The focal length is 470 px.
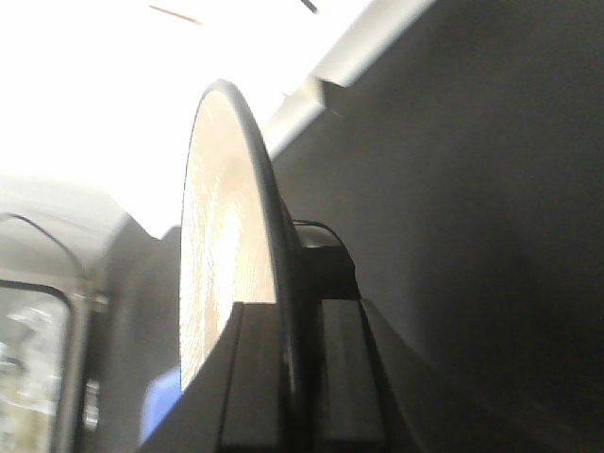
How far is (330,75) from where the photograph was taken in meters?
0.384

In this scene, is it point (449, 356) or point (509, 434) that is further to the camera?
point (449, 356)

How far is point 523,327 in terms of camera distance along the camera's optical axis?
221 mm

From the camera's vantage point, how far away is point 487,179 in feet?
0.843

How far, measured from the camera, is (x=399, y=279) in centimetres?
29.7

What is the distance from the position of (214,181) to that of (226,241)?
0.030m

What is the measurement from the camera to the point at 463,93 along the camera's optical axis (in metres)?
0.287

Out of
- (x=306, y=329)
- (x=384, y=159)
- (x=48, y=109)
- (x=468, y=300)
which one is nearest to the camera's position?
(x=306, y=329)

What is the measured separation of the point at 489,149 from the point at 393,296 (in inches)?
4.21

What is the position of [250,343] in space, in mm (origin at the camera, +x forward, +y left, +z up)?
(96, 11, -27)

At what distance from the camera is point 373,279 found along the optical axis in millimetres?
316

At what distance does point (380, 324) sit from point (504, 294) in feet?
0.510

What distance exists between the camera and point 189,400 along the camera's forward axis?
0.262 feet

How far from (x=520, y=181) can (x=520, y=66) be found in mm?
67

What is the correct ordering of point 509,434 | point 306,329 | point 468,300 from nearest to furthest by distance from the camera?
1. point 509,434
2. point 306,329
3. point 468,300

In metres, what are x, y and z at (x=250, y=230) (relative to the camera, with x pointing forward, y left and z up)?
(0.202, 0.022, -0.008)

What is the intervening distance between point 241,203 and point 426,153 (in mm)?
146

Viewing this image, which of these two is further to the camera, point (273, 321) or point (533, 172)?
point (533, 172)

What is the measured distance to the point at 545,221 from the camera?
0.223 metres

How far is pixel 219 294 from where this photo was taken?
24.1 centimetres

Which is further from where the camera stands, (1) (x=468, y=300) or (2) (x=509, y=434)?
(1) (x=468, y=300)

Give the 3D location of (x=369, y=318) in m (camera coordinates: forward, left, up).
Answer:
(0.104, -0.015, -0.024)

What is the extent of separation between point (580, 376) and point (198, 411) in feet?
0.591
